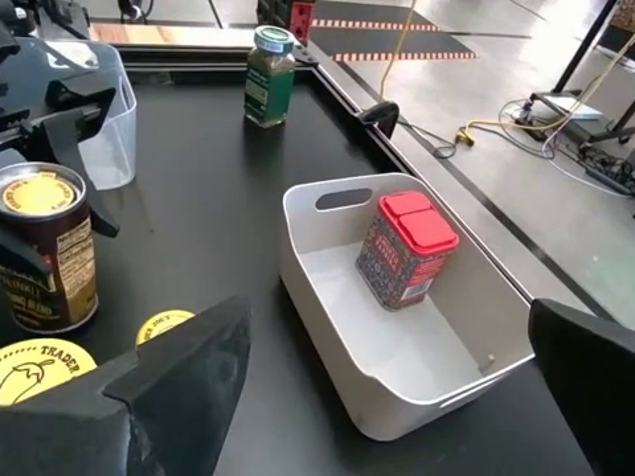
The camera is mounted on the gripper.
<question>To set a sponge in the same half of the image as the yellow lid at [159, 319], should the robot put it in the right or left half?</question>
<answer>Left.</answer>
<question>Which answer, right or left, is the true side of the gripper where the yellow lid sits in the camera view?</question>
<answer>Left.</answer>
